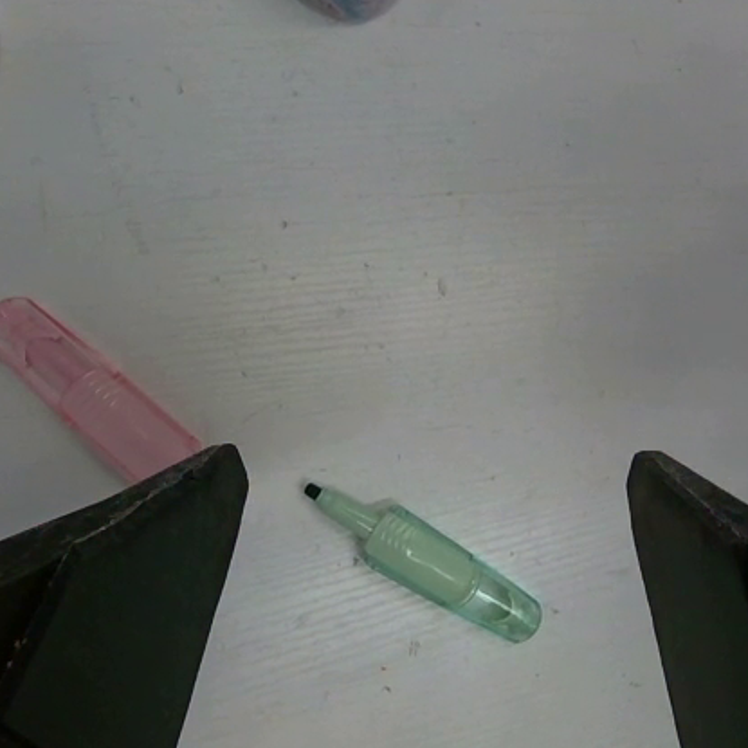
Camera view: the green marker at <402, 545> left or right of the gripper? Left, as far as I can tell.
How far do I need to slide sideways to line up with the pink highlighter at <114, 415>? 0.116 metres left, more or less.
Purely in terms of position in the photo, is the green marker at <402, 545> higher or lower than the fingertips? The green marker at <402, 545> is lower in the photo.
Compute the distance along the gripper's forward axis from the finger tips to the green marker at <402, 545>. 0.046 metres along the approach axis.
